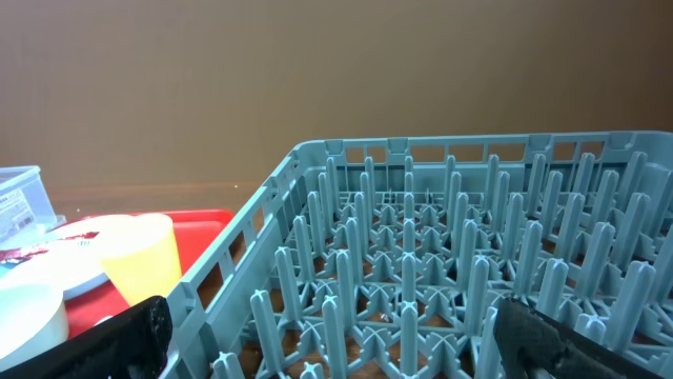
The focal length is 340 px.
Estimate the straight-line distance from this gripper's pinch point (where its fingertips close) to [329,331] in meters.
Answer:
0.159

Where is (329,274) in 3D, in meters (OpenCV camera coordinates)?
(-0.004, 0.095, 0.380)

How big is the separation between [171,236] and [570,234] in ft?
1.347

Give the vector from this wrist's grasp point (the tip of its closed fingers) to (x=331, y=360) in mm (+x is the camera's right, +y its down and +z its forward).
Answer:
(-1, 94, 159)

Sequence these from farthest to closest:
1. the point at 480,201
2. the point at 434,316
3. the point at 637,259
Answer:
the point at 480,201
the point at 637,259
the point at 434,316

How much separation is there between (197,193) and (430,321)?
1.606 ft

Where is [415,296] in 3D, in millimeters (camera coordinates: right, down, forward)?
(82, 107, 337)

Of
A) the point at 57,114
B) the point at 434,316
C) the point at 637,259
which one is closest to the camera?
the point at 434,316

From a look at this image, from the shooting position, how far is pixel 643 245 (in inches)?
14.23

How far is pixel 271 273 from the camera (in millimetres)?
384

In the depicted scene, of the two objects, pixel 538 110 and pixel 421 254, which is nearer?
pixel 421 254

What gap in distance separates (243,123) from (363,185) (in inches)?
11.47

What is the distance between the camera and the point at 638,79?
514 millimetres

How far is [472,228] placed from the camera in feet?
0.988

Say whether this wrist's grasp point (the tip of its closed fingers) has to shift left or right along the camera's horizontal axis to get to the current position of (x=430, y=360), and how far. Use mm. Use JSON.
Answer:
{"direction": "right", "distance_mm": 75}

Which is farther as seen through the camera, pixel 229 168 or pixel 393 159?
pixel 229 168

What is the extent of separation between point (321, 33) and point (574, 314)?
0.485 meters

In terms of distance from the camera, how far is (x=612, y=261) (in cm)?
35.2

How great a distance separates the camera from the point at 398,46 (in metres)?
0.531

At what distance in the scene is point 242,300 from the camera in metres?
0.320

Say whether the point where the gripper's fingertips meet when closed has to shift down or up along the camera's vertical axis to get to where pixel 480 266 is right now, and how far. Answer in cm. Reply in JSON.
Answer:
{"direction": "down", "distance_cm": 2.4}

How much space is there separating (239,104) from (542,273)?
0.514 meters

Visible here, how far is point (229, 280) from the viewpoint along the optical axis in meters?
0.305

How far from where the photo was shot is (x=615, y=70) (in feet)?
1.681

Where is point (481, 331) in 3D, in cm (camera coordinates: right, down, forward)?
(12.4, 11.9, 28.3)

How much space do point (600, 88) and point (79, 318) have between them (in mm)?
767

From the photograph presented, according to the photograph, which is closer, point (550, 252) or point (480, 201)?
point (550, 252)
